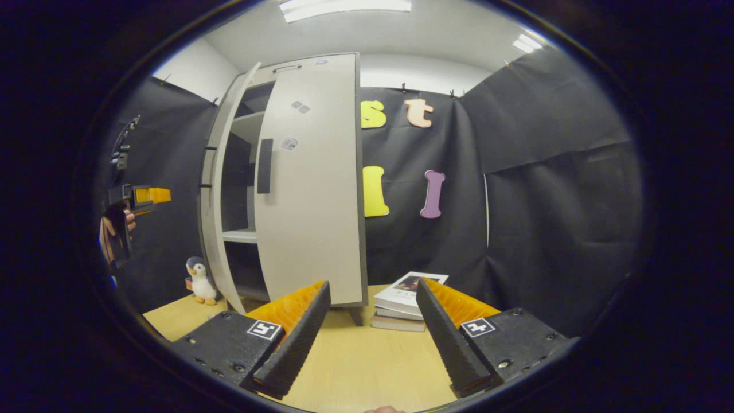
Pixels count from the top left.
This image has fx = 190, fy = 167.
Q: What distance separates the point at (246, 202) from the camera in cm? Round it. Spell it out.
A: seventy-three centimetres
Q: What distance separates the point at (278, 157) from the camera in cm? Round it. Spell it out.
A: forty-one centimetres
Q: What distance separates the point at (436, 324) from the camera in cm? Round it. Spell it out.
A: nine centimetres
